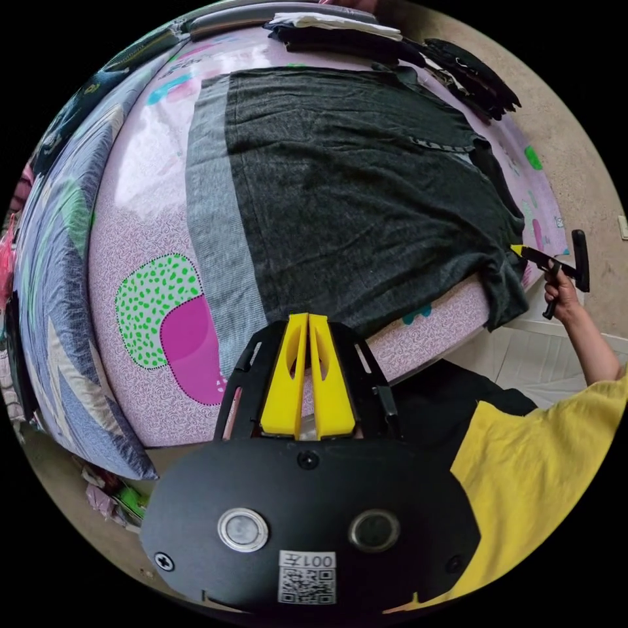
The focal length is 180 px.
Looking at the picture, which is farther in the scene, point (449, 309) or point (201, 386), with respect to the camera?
point (449, 309)

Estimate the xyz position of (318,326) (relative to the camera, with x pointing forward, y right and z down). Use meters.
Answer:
(0.113, 0.001, 0.005)

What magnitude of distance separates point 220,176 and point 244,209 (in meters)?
0.056

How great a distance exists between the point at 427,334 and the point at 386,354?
0.062 metres

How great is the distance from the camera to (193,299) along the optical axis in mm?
159

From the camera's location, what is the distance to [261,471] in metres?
0.042

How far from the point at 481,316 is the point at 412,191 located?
0.702 feet

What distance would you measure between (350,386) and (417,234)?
0.194 m

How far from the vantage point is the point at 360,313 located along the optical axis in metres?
0.181

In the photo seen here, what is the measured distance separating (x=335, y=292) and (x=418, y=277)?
0.330 feet

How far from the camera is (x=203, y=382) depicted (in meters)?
0.167

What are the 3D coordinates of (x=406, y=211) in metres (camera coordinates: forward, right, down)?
(0.179, 0.106, -0.126)

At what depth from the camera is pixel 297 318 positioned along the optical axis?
0.389ft

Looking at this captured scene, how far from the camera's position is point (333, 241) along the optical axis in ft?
0.556

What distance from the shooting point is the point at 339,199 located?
16.8 centimetres

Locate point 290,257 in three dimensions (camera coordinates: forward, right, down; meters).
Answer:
(0.164, -0.023, -0.057)

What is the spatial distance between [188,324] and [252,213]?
12.8cm

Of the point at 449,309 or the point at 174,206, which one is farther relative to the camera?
the point at 449,309

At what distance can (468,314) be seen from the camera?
0.703 ft

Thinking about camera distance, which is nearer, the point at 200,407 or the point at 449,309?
the point at 200,407

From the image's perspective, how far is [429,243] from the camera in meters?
0.182
